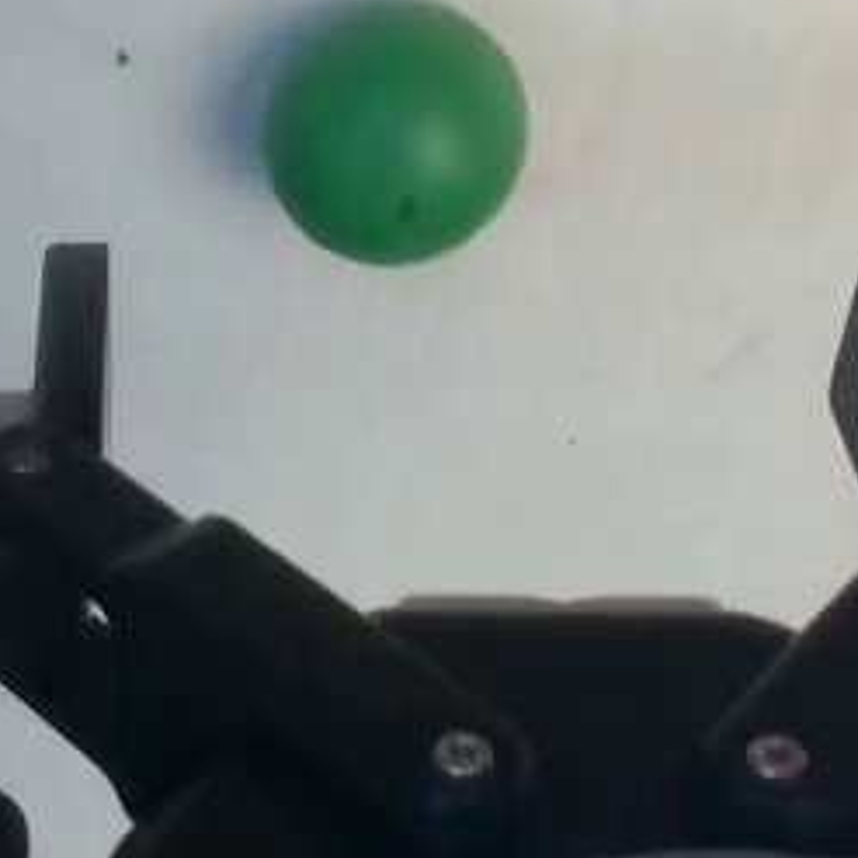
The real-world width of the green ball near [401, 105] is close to 4.3cm.
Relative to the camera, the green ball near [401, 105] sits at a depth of 33.7cm.
